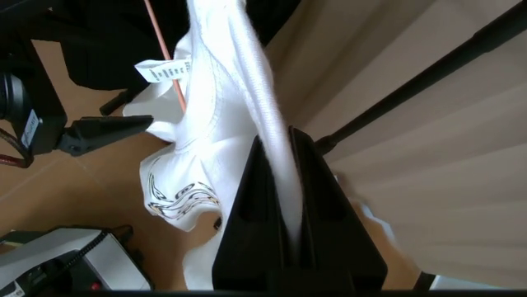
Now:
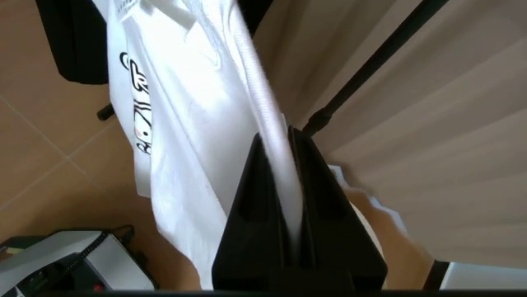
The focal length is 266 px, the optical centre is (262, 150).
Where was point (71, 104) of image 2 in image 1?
[74, 98]
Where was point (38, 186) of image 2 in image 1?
[38, 179]
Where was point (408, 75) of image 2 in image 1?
[412, 99]
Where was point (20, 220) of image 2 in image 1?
[19, 212]
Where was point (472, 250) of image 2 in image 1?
[458, 266]
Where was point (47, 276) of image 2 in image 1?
[45, 272]
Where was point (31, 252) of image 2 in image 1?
[31, 247]
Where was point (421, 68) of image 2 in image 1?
[425, 94]
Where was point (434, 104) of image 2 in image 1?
[434, 129]
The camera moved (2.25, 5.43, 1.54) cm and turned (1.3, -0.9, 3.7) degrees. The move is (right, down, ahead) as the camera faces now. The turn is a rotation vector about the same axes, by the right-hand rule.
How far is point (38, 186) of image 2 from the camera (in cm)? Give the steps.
Match in image 1: (38, 179)
Lens distortion: small
Without the rotation = (38, 179) rotated by (-1.3, 0.9, -3.7) degrees = (47, 199)
Parallax in y = 199 - 186 = 13 px
Pixels from centre = 199 - 150 = 49 px
Depth = (focal length * move down - pixels from centre * move ahead) / parallax = (266 * 5.43 - 49 * 1.54) / 13 = (1444.38 - 75.46) / 13 = 1368.92 / 13 = 105.3 cm
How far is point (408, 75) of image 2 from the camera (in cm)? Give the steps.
Match in image 1: (412, 99)
Lens distortion: small
Without the rotation = (412, 99) rotated by (-1.3, 0.9, -3.7) degrees = (413, 95)
Parallax in y = 95 - 75 = 20 px
Pixels from centre = 95 - 150 = -55 px
Depth = (focal length * move down - pixels from centre * move ahead) / parallax = (266 * 5.43 - (-55) * 1.54) / 20 = (1444.38 - (-84.7)) / 20 = 1529.08 / 20 = 76.5 cm
